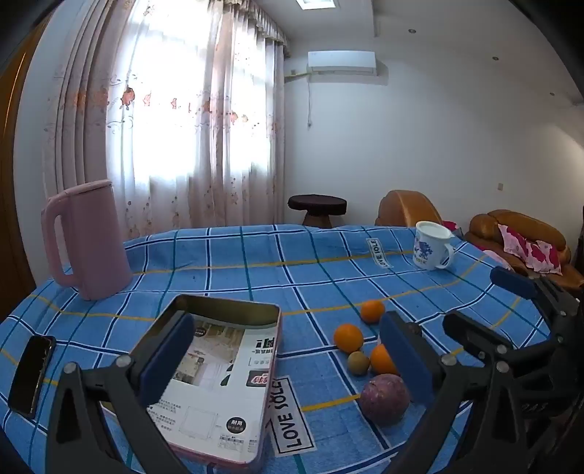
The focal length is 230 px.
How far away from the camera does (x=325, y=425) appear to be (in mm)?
160

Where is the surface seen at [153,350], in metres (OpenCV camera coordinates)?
(-0.052, 0.040, 0.070)

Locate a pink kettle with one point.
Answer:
(85, 240)

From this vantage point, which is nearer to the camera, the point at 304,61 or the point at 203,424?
the point at 203,424

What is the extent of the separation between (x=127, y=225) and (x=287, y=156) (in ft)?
6.880

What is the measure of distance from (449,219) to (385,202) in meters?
1.096

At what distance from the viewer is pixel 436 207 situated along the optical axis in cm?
214.3

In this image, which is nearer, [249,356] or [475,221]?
[249,356]

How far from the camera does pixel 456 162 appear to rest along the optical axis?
1.874 meters

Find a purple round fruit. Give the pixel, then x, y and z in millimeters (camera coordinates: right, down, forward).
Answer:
(383, 398), at (85, 128, 147)

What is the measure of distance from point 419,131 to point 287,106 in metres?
1.596

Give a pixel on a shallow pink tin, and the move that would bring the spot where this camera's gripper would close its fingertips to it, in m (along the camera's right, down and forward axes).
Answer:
(215, 375), offset (-0.078, 0.106, 0.082)

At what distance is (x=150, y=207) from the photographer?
1052 millimetres

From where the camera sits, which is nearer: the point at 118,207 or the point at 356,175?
the point at 118,207

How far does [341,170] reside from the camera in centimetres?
242.0

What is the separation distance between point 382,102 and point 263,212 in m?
1.871

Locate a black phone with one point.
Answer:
(31, 375)

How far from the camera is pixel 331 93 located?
6.901ft

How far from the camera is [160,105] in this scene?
2.924 feet

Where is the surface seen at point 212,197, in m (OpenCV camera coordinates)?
(-0.497, -0.351, 1.427)

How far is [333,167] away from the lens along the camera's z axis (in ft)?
7.989
